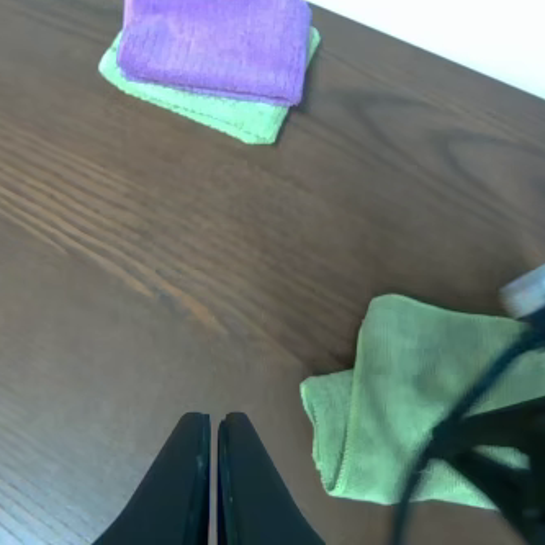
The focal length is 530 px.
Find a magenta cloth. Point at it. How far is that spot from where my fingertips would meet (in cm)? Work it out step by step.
Where the fingertips would meet: at (206, 439), depth: about 9.5 cm
Magenta cloth: at (216, 27), depth: about 43.8 cm
Ahead = object depth - fingertip depth = 43.8 - 9.5 = 34.3 cm
Right of the fingertips: about 0.5 cm
Down from the fingertips: about -21.9 cm
Distance = sqrt(ahead^2 + right^2 + down^2) = sqrt(34.3^2 + 0.5^2 + (-21.9)^2) = 40.7 cm
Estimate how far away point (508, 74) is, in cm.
54.1
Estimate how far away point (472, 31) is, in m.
0.53
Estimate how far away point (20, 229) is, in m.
0.41
